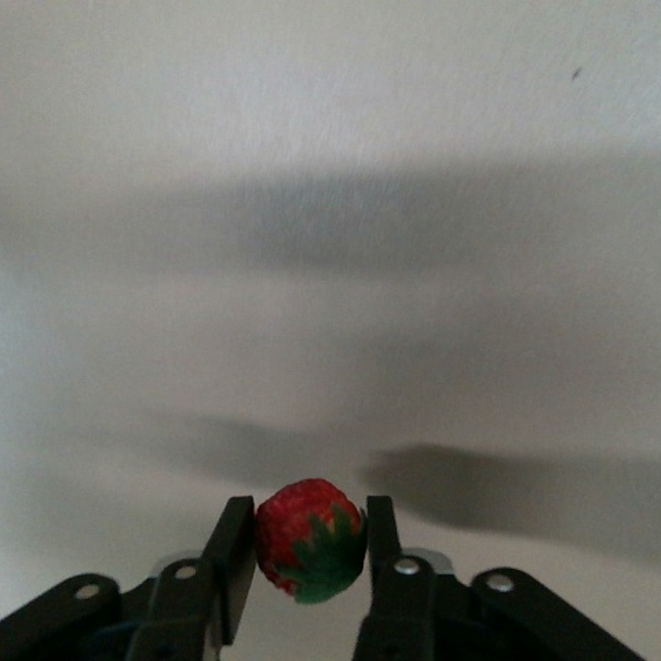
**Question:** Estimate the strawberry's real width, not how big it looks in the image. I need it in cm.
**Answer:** roughly 2.7 cm

